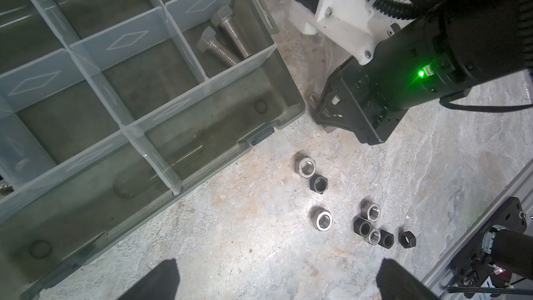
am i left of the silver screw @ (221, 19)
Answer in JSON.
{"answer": false}
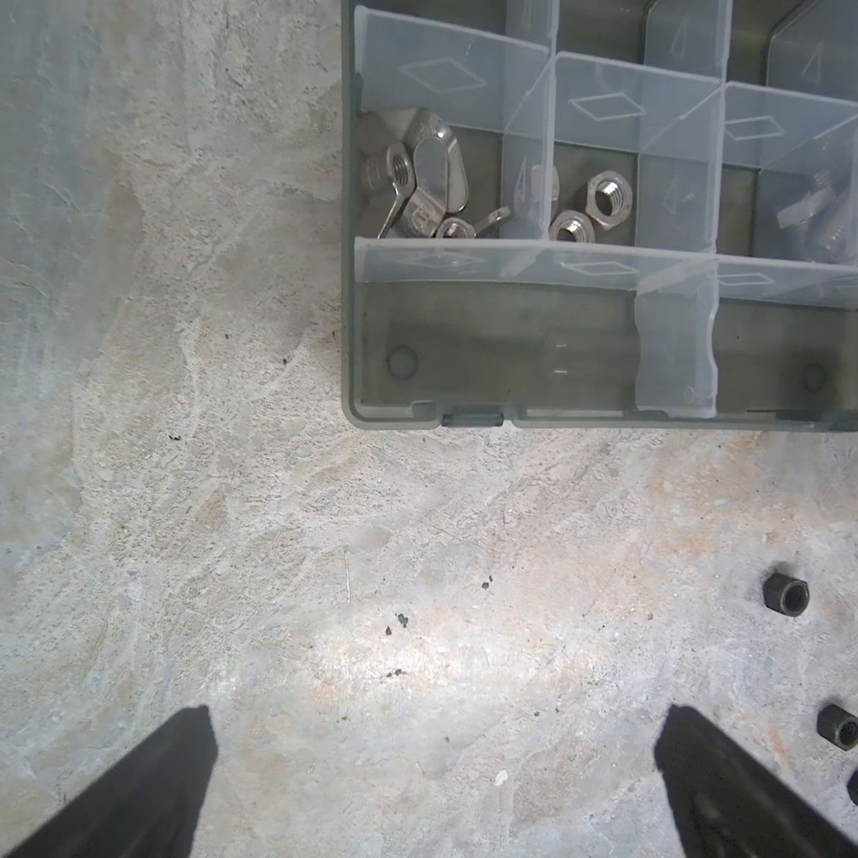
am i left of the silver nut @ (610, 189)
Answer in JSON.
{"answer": true}
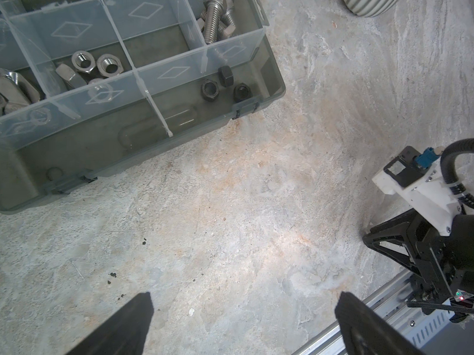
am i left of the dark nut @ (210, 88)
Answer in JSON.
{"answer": false}
